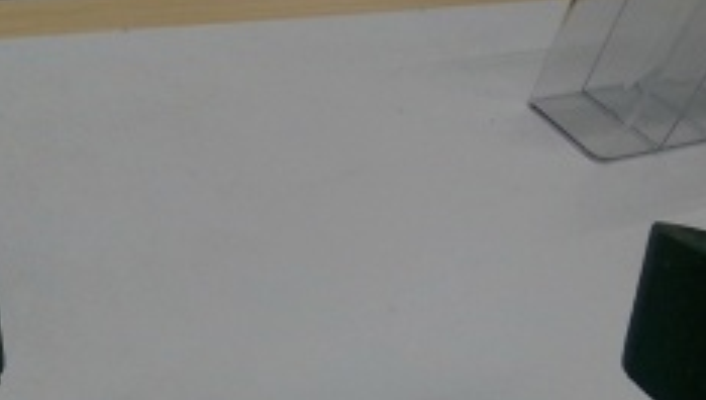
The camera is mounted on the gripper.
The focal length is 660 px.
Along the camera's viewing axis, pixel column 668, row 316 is 4 inches out.
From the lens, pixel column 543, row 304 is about 10 inches away.
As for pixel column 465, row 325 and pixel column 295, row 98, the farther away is pixel column 295, row 98.
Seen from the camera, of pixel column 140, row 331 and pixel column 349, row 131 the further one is pixel column 349, row 131.
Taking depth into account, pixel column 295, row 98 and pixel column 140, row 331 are 7 inches apart.
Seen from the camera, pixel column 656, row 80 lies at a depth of 13 inches.
